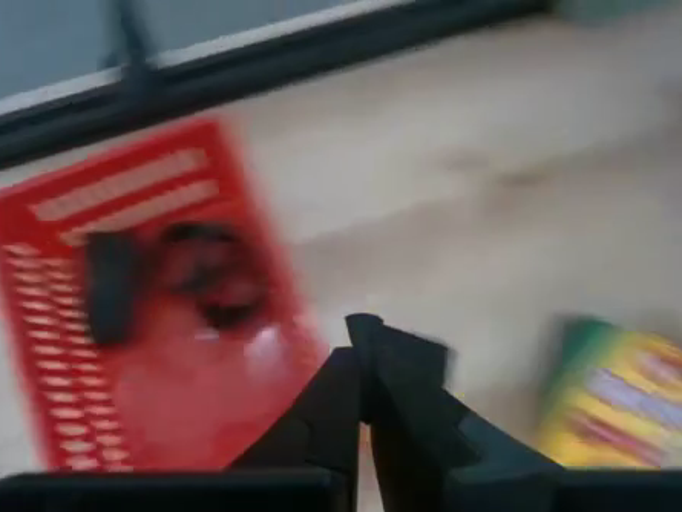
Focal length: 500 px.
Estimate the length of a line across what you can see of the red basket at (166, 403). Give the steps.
Physical size: about 11.2 cm
Opposite edges: (16, 364), (285, 265)
Size in the image = sqrt((285 - 16)^2 + (364 - 265)^2) = 287 px
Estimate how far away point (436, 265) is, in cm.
26.5
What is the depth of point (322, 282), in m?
0.261
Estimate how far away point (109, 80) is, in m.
0.262
